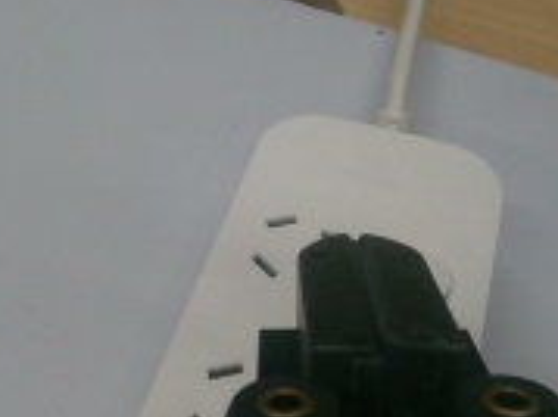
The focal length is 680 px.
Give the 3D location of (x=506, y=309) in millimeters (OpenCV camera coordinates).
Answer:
(65, 29, 193)

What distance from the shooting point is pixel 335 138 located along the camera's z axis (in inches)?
7.34

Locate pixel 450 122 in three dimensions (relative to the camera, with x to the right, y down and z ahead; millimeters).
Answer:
(59, -29, 235)

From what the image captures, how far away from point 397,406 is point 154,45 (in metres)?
0.206

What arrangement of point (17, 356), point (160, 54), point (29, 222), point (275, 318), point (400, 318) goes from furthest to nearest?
point (160, 54)
point (29, 222)
point (17, 356)
point (275, 318)
point (400, 318)

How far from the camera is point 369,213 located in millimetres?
172

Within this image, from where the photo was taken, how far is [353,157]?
0.183m

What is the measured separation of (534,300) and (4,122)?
7.04 inches

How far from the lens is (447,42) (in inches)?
11.24

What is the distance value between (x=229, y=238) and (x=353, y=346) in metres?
0.092

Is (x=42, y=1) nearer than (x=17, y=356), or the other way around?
(x=17, y=356)

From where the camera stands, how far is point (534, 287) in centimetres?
19.7

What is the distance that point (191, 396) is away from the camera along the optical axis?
0.141 metres

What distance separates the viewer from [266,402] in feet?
0.230

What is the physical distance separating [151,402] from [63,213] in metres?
0.088

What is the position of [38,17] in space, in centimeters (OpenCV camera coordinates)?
(-9.2, -7.3, 26.3)

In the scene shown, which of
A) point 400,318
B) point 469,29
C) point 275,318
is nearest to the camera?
point 400,318

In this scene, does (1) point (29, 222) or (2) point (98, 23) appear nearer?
(1) point (29, 222)

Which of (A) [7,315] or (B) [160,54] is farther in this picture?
(B) [160,54]

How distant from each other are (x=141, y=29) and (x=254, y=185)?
0.113 metres

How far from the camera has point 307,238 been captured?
16.7 cm

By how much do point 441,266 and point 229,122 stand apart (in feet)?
0.323

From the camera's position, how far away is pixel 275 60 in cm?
25.1
